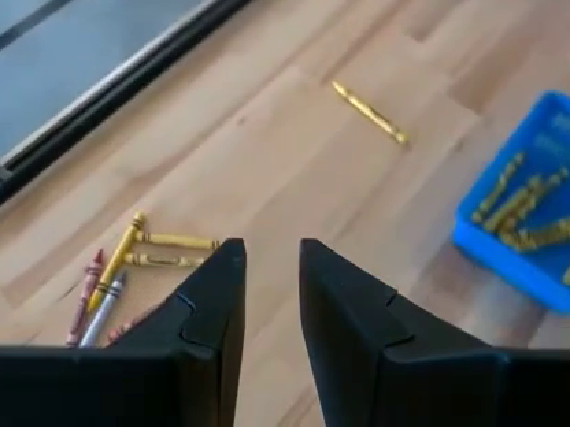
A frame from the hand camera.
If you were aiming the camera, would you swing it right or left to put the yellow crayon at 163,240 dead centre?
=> left
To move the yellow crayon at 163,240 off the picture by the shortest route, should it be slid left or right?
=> left
